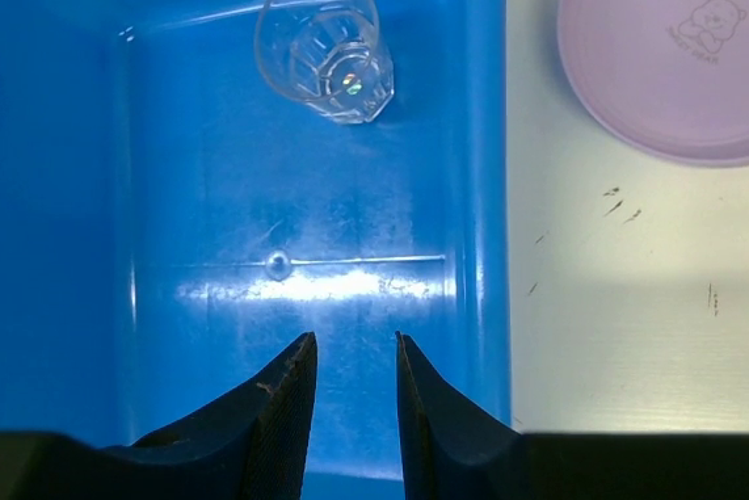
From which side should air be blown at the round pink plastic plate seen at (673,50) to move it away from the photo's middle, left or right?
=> Left.
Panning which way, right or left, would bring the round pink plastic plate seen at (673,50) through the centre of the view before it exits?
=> Right.
